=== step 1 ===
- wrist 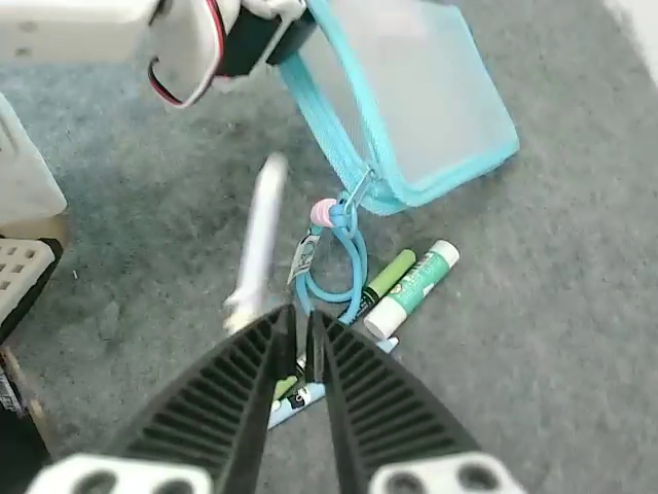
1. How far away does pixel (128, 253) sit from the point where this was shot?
286 millimetres
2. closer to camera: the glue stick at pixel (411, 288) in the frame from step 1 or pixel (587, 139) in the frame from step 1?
the glue stick at pixel (411, 288) in the frame from step 1
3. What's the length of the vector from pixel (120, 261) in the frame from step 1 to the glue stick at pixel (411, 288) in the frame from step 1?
184 millimetres
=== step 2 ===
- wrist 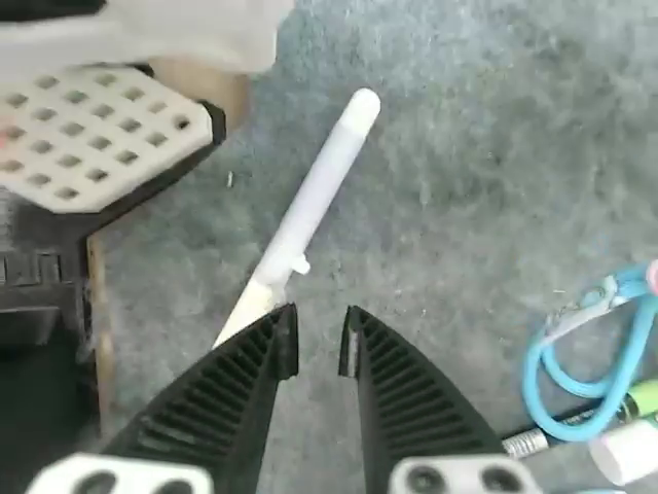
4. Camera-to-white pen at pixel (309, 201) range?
170 millimetres
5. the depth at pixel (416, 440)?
85 millimetres
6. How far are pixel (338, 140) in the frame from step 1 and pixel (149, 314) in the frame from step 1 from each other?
153 millimetres
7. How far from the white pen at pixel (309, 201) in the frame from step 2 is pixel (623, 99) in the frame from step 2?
134 millimetres
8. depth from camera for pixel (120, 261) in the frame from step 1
284 millimetres
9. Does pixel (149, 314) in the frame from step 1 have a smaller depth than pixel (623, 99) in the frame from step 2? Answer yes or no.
no
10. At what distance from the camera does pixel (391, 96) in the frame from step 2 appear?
177 millimetres
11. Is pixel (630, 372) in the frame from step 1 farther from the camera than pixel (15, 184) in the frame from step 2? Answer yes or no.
yes
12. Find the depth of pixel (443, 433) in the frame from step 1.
87 millimetres
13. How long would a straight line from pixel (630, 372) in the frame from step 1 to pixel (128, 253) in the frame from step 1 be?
363 millimetres
